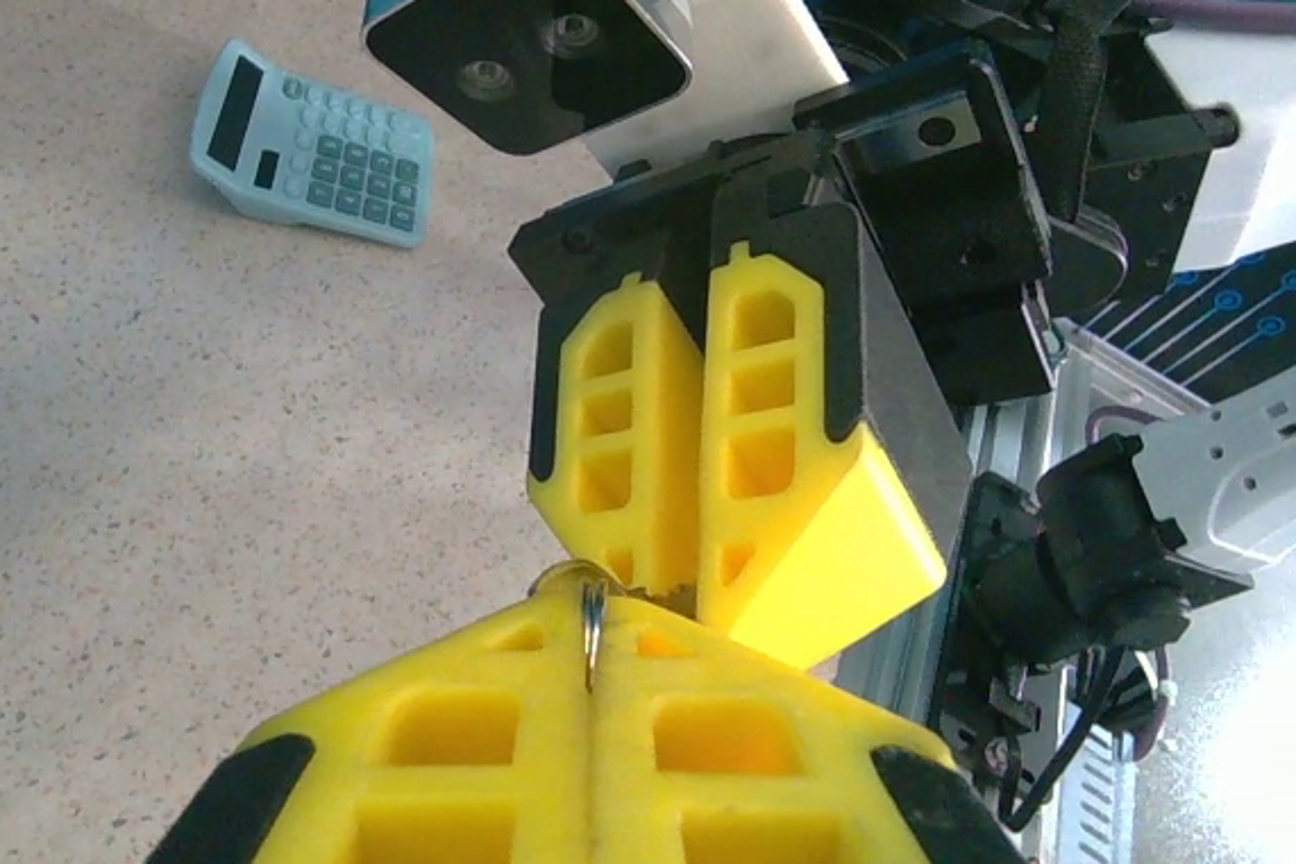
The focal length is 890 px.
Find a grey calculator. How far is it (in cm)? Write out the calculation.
Pixel: (314, 144)
Endpoints: (199, 109), (429, 205)
Span in pixels = √((429 - 199)² + (205 - 109)²) = 249 px
Real span ≈ 14.6 cm
Distance from the camera = focal length · real span / span in pixels = 890 · 14.6 / 249 = 52.2 cm
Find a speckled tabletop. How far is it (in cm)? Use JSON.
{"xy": [121, 438], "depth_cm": 42.5}
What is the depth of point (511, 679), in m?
0.072
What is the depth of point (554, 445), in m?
0.147
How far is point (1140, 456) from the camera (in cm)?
41.8
